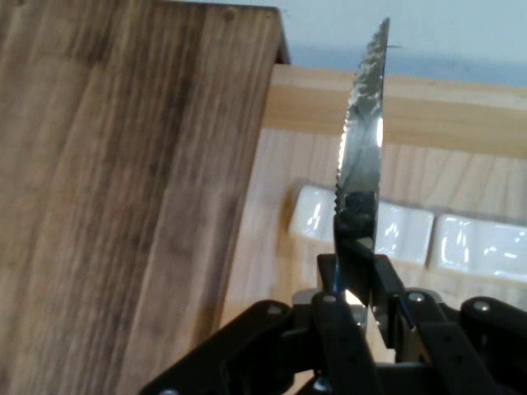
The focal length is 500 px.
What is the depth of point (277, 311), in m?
0.134
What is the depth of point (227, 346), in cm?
11.6
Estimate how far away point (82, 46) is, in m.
0.352
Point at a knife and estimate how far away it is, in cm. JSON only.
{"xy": [361, 144], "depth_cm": 15.8}
